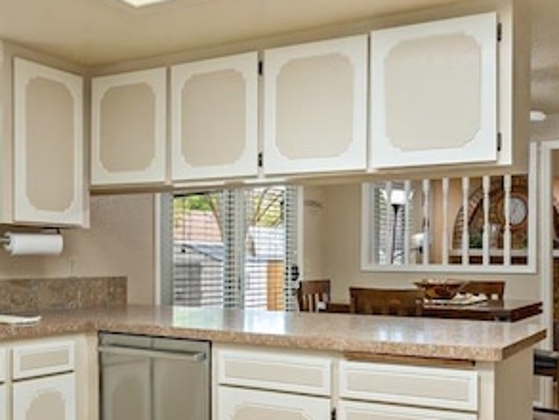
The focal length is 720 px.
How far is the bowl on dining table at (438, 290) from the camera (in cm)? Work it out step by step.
Edges: (414, 285), (466, 284)
Physical span ≈ 34.6 cm
Span in pixels = sqrt((466 - 414)^2 + (285 - 284)^2) = 52 px
Distance from the camera = focal length * physical span / span in pixels = 720 * 34.6 / 52 = 479.1 cm
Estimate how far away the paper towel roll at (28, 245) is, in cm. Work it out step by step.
Edges: (1, 243), (64, 243)
Physical span ≈ 30.1 cm
Span in pixels = 64 - 1 = 63 px
Distance from the camera = focal length * physical span / span in pixels = 720 * 30.1 / 63 = 344.0 cm
